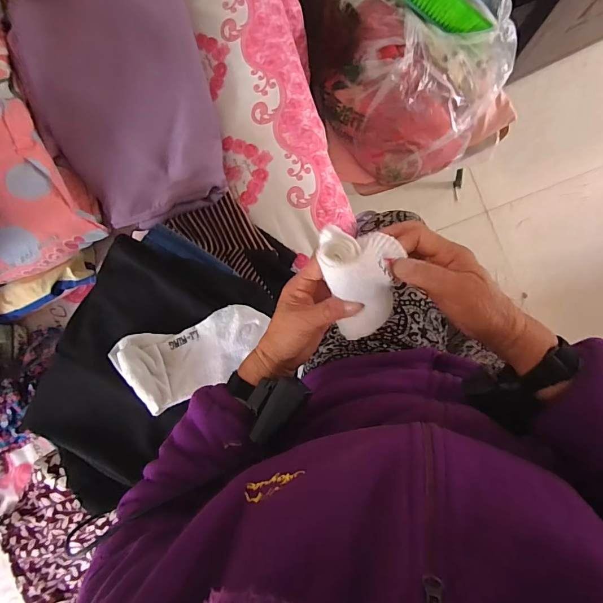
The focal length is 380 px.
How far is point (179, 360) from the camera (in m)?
0.486
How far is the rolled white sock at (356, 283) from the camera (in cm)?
33.7
